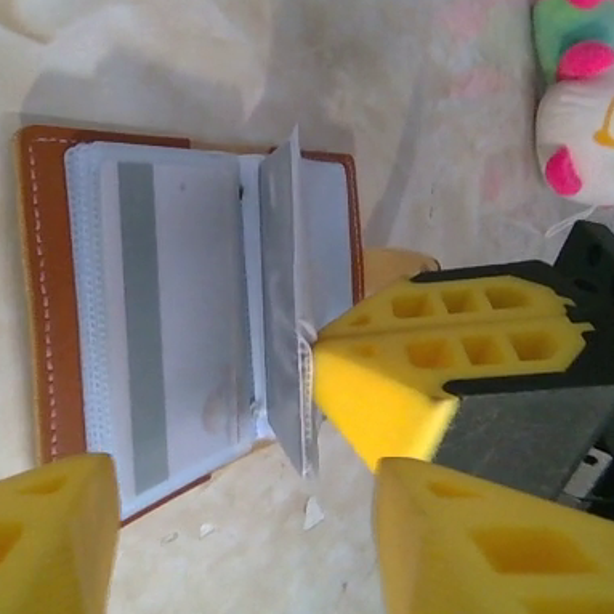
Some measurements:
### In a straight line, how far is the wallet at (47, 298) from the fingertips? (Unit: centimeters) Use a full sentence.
From the end effector fingertips to the wallet at (47, 298) it is 7.4 cm.

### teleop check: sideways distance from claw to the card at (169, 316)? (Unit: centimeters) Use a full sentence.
With respect to the gripper tips, the lateral displacement of the card at (169, 316) is 2.1 cm to the left.

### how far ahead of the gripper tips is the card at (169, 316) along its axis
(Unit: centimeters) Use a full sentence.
To be level with the card at (169, 316), the gripper must still advance 7.8 cm.

